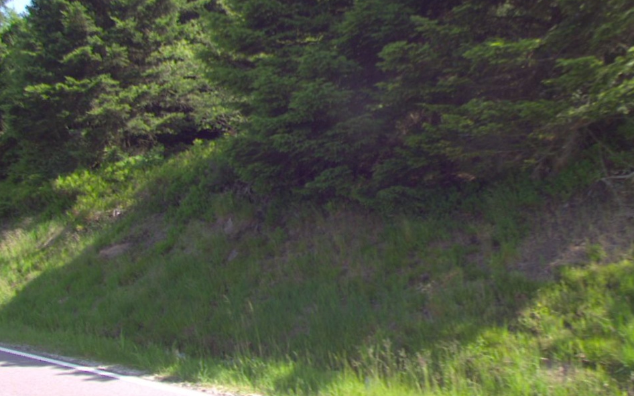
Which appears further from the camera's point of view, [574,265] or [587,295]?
[574,265]

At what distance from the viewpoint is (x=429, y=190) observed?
10.2 meters

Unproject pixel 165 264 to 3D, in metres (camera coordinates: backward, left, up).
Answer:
(-12.75, 2.90, -1.24)

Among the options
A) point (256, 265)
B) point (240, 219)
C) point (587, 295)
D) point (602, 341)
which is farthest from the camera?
point (240, 219)

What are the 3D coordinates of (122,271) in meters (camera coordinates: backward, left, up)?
(-13.53, 3.95, -1.46)

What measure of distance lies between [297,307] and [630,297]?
4527 mm

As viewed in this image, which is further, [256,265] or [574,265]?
[256,265]

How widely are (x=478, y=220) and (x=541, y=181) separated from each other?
101 centimetres

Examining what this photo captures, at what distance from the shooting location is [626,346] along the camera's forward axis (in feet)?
21.9

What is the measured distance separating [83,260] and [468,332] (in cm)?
1008

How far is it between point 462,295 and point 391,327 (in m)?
0.97

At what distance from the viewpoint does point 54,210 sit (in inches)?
749

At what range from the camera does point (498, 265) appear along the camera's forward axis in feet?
27.9

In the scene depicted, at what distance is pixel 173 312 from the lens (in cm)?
1112

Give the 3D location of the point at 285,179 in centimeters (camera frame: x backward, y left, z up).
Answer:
(-1128, 53, 31)

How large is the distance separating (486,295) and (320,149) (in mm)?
3410

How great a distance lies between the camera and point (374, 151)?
10430mm

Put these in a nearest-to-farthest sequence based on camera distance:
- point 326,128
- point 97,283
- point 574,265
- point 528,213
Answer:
point 574,265, point 528,213, point 326,128, point 97,283

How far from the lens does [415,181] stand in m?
11.0

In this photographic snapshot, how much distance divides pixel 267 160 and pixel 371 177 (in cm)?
181

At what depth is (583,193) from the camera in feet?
28.4

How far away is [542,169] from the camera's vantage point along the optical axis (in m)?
8.96
